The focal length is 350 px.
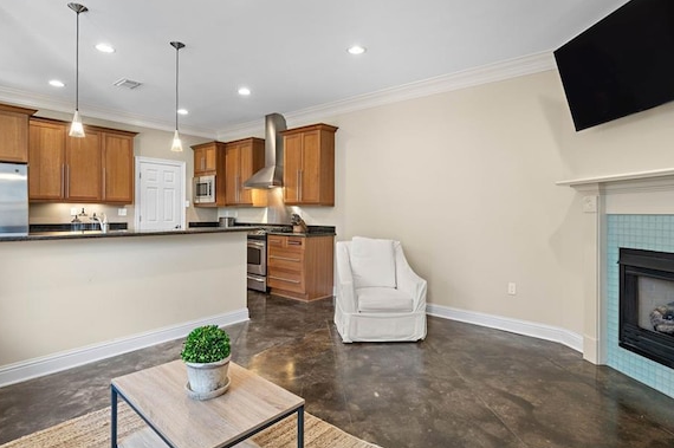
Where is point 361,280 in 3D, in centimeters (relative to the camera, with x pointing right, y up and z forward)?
(27, -63, 390)

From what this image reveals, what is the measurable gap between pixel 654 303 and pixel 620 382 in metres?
0.64

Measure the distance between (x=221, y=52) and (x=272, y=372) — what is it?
117 inches

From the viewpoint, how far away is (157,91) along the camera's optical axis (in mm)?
4624

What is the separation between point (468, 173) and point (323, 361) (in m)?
2.56

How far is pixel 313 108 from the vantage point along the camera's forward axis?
17.4 ft

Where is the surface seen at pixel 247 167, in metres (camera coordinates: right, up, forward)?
(-1.56, 0.98, 6.18)

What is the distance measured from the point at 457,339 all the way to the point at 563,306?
104 centimetres

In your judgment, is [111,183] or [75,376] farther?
[111,183]

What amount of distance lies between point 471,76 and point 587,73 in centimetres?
126

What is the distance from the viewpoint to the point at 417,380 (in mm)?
2613

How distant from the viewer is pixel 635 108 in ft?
8.40

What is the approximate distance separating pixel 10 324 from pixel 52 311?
25 centimetres

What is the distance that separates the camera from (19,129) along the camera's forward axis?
427cm

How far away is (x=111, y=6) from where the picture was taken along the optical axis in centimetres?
267

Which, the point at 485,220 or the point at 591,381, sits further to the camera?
the point at 485,220

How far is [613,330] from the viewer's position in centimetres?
284

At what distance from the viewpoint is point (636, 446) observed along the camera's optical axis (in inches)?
73.3

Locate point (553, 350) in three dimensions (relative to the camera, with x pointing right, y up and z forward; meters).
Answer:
(1.95, -1.14, 3.19)

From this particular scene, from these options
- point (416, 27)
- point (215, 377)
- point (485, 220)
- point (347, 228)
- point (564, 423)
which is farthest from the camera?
point (347, 228)

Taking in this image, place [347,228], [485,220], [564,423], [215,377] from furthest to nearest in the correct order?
[347,228]
[485,220]
[564,423]
[215,377]

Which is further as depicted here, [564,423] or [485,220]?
[485,220]

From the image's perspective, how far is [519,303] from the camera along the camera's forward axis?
366 centimetres
